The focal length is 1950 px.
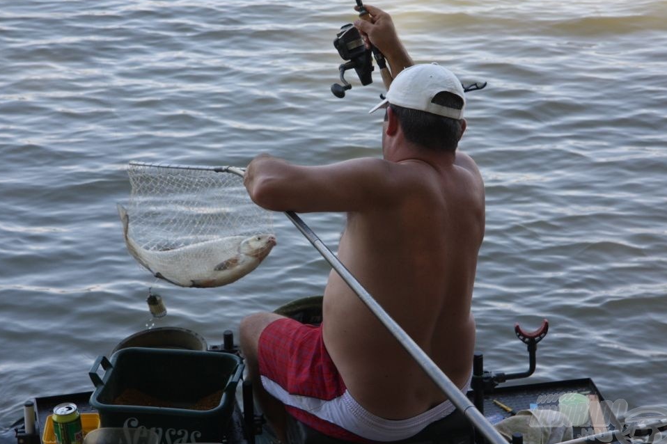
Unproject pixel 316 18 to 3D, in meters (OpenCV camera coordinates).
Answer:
(-0.17, -2.03, 19.40)

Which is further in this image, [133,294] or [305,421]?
[133,294]

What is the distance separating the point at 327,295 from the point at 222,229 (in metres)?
2.11

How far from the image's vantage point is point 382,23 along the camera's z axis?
7.23m

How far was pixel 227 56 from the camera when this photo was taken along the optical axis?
17.3m

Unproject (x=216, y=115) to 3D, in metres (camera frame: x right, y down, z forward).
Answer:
(-0.89, -0.81, 14.74)

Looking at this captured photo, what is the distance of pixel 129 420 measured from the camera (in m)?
5.84

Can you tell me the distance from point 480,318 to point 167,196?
2.13 metres

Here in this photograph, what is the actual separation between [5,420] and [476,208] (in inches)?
136

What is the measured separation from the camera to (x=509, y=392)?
7.54 m

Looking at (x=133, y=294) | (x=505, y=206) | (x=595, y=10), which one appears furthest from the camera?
(x=595, y=10)

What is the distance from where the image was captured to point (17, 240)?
11168mm

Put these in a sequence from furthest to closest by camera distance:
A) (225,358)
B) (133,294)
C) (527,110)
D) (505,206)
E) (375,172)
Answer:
1. (527,110)
2. (505,206)
3. (133,294)
4. (225,358)
5. (375,172)

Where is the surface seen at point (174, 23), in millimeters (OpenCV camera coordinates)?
(-1532, -1914, 18744)

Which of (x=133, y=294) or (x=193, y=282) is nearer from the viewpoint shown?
(x=193, y=282)

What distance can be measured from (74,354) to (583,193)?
4.34 meters

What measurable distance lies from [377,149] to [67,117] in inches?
96.2

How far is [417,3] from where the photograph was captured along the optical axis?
20.4 m

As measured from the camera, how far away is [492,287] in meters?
10.6

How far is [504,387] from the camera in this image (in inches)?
298

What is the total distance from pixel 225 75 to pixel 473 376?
9834mm

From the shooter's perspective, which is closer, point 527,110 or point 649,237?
point 649,237

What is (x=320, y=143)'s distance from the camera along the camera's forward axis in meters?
13.9
